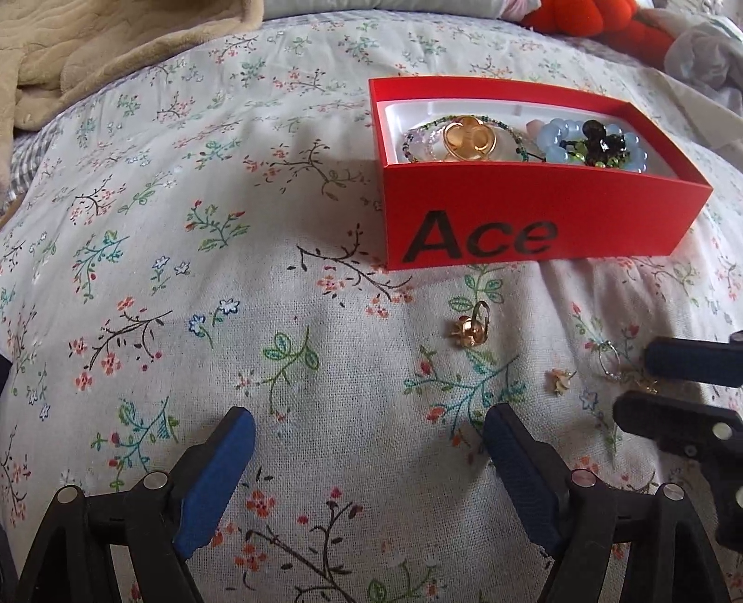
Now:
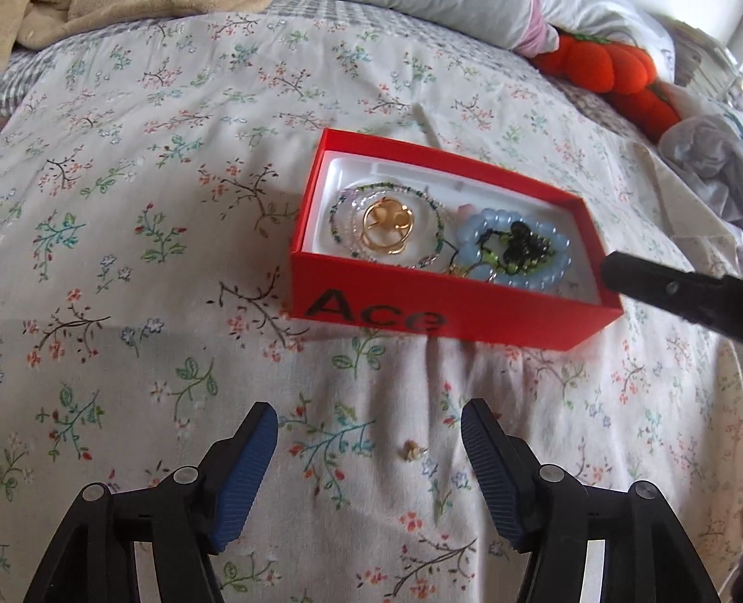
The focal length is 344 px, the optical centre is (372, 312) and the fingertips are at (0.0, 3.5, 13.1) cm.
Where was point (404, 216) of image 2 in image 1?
[483, 131]
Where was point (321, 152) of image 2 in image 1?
[374, 102]
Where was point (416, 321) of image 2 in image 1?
[527, 240]
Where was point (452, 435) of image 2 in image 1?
[599, 360]
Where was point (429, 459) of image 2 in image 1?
[586, 390]
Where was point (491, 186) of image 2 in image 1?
[547, 105]
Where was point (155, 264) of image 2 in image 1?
[216, 250]
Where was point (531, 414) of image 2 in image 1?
[668, 316]
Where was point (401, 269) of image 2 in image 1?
[506, 164]
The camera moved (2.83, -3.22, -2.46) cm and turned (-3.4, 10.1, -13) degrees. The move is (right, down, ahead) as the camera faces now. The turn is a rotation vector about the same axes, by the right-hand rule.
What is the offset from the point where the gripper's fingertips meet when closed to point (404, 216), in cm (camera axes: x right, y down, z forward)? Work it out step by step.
In image 1: (483, 131)
Lens distortion: too large to triangulate
Depth ≈ 16.5 cm
Right of the camera = (x - centre x) · depth / focal length = (404 - 372) · 16.5 / 344 = 1.5 cm
Down from the camera = (y - centre y) · depth / focal length = (216 - 312) · 16.5 / 344 = -4.6 cm
From the fingertips = (right, down, depth) - fingertips = (1.5, -4.6, 16.5) - (0.0, 3.5, 13.1) = (1.5, -8.1, 3.4) cm
Between the fingers? no
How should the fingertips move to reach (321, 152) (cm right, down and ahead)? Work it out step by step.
In image 1: (374, 102)
Lens distortion: too large to triangulate
Depth ≈ 16.9 cm
Right of the camera ≈ -2.7 cm
Down from the camera ≈ -8.6 cm
From the fingertips = (right, down, depth) - fingertips = (-2.7, -8.6, 16.9) - (0.0, 3.5, 13.1) = (-2.7, -12.1, 3.8) cm
Between the fingers? no
